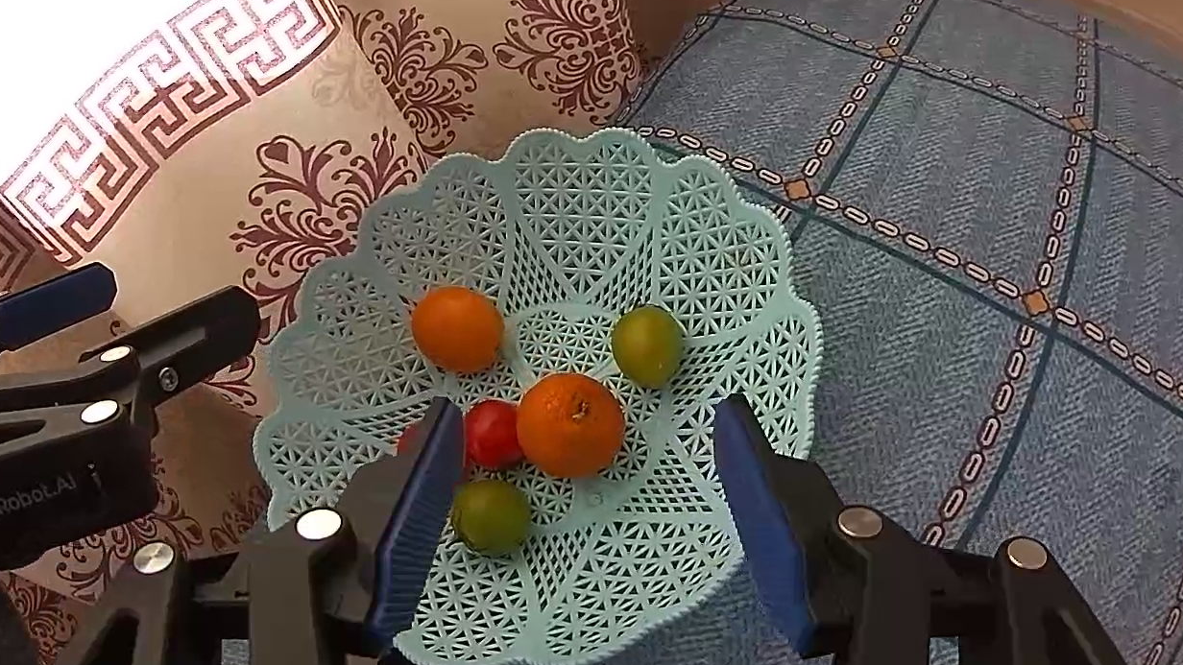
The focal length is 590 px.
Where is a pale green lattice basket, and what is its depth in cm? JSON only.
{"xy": [573, 233], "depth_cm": 27.1}
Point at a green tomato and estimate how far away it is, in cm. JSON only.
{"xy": [648, 337], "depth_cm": 22.2}
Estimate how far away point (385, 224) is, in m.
0.264
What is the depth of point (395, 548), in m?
0.076
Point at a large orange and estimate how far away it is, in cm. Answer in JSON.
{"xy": [568, 415], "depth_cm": 20.0}
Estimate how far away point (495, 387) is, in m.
0.251
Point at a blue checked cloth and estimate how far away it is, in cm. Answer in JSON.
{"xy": [1080, 285], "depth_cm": 19.6}
